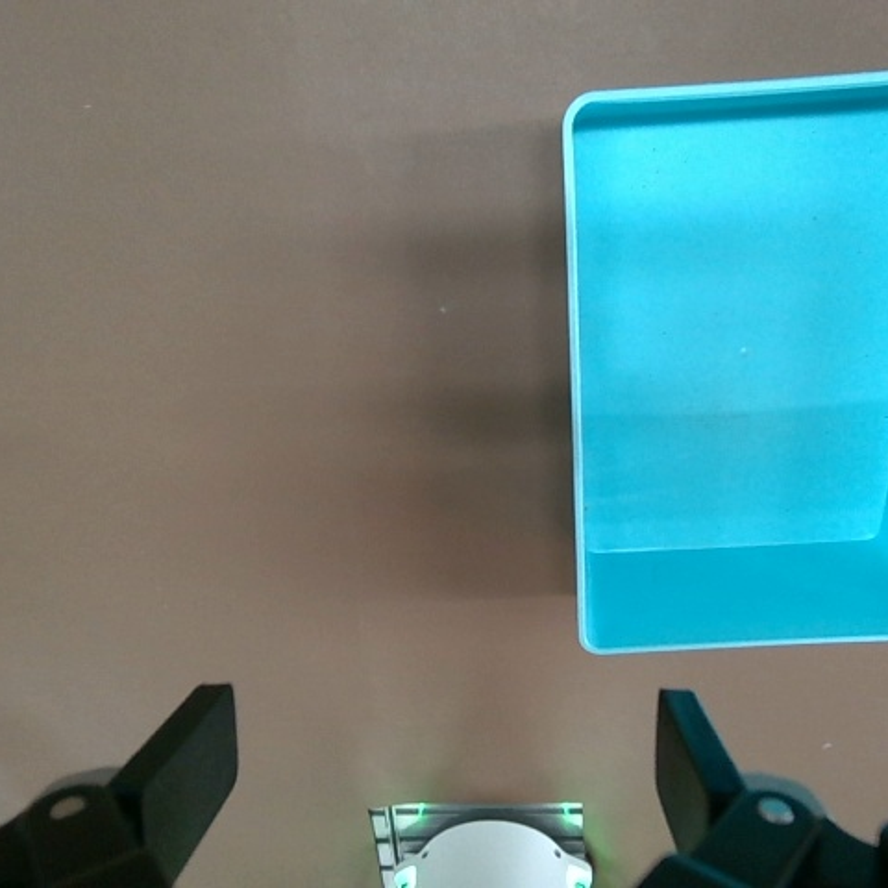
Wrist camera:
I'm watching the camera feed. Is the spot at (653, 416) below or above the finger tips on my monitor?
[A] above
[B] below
[A]

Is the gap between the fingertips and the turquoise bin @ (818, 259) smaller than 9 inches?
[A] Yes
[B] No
[B]

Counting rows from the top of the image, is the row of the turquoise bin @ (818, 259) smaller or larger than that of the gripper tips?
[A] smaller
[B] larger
[A]

